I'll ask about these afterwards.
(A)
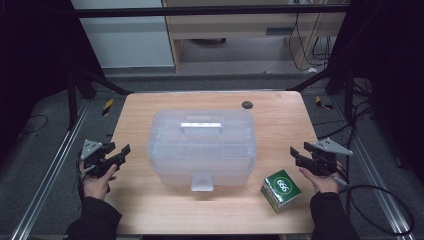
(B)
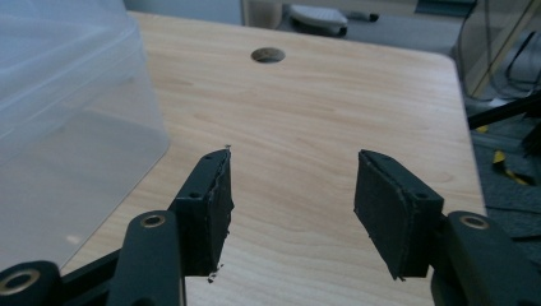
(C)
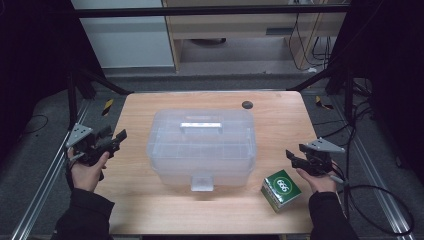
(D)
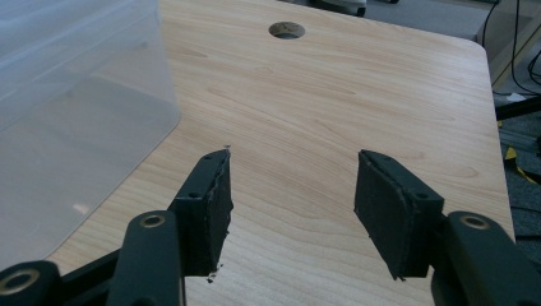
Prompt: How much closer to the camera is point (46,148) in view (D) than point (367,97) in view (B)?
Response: 6.8 inches

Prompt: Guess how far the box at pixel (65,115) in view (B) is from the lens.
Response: 6.3 inches

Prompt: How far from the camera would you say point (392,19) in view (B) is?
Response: 73.2 inches

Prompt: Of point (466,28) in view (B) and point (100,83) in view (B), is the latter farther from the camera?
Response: no

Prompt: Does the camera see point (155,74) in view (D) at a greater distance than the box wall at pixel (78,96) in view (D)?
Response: yes

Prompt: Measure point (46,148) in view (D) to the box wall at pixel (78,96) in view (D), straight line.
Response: 1.3 inches

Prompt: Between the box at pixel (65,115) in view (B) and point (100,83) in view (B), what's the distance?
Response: 1.1 inches

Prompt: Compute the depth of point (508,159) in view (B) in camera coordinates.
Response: 39.7 inches

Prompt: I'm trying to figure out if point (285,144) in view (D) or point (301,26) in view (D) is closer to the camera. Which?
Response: point (285,144) in view (D)

